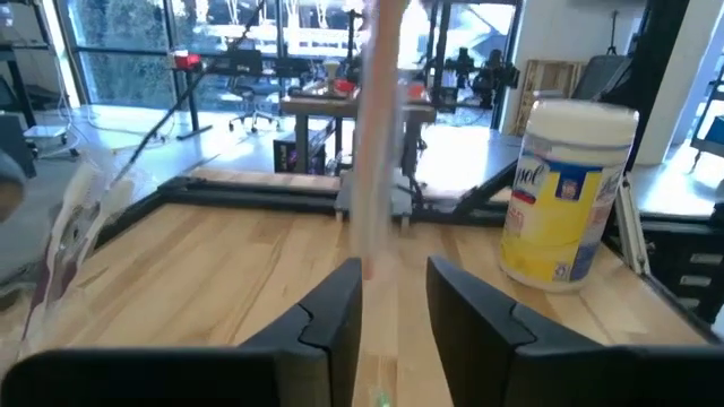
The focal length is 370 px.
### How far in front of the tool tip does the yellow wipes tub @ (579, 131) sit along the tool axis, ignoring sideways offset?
The forward offset of the yellow wipes tub @ (579, 131) from the gripper's fingertips along the tool axis is 10.7 inches.

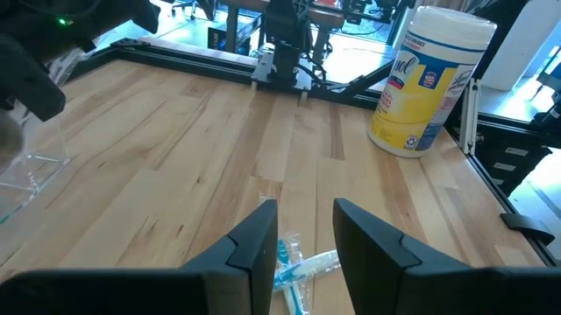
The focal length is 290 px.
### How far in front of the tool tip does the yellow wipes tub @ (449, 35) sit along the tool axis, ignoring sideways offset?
The forward offset of the yellow wipes tub @ (449, 35) from the gripper's fingertips along the tool axis is 11.6 inches.

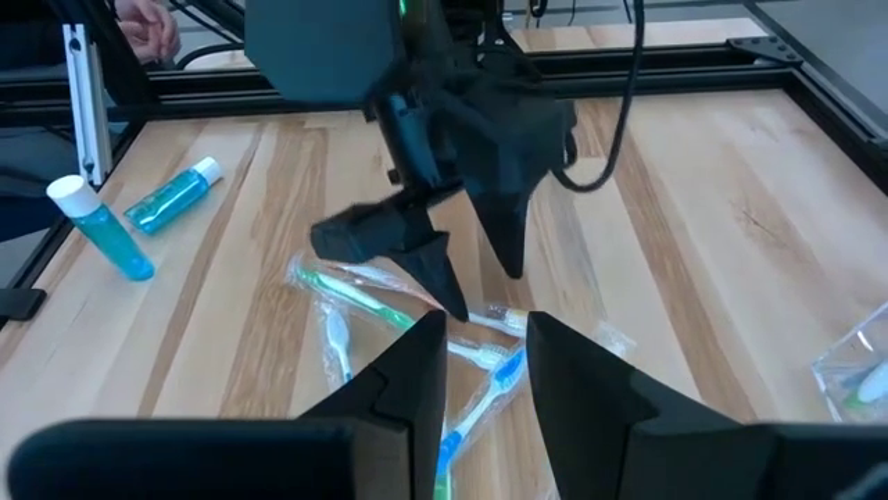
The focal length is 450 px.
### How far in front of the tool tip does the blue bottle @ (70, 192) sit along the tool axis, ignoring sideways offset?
The forward offset of the blue bottle @ (70, 192) from the gripper's fingertips along the tool axis is 7.8 inches.

